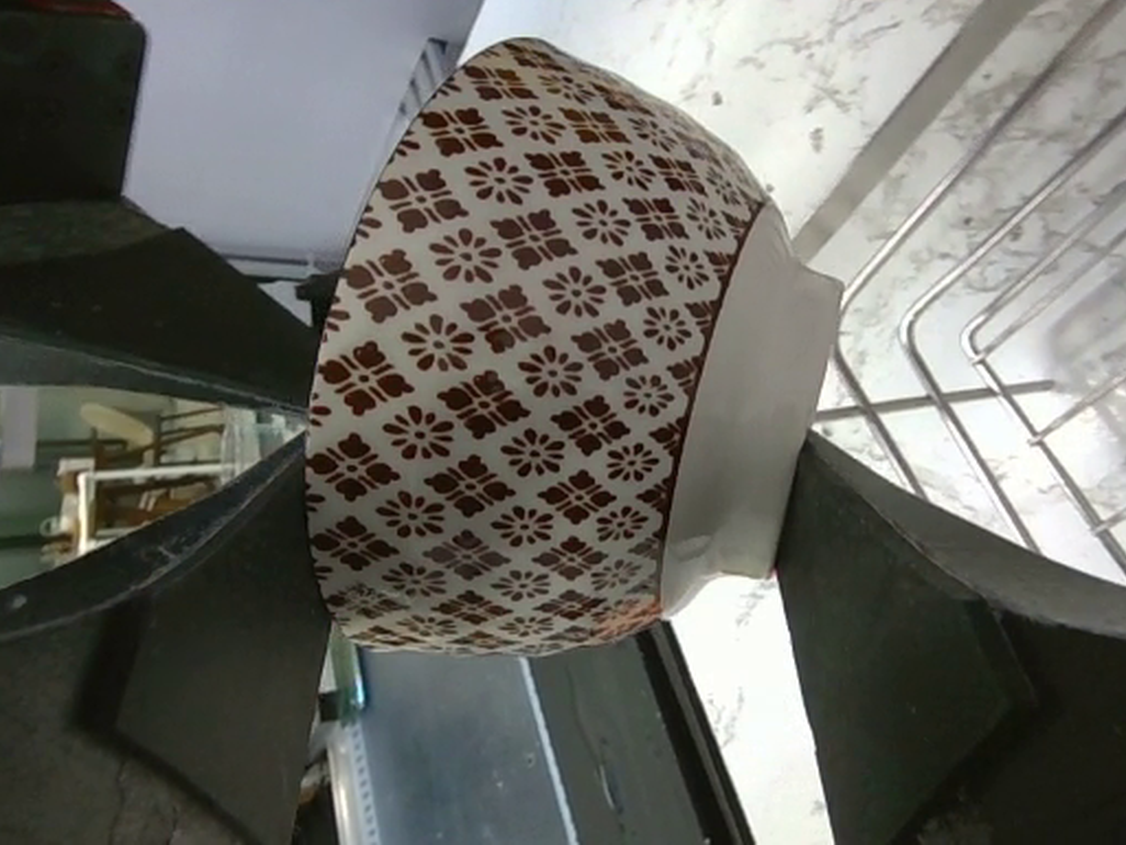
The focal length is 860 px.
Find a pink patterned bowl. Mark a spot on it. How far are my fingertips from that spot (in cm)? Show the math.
Where the fingertips would meet: pixel (557, 440), depth ≈ 14.9 cm
Pink patterned bowl: pixel (580, 334), depth ≈ 11.1 cm
Forward = object depth - fingertip depth = 11.1 - 14.9 = -3.8 cm
Right of the fingertips ≈ 0.3 cm
Down from the fingertips ≈ -1.9 cm
Distance = sqrt(forward^2 + right^2 + down^2) = sqrt((-3.8)^2 + 0.3^2 + (-1.9)^2) = 4.3 cm
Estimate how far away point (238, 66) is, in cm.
72.1
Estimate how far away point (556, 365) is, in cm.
10.9
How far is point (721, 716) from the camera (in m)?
0.41
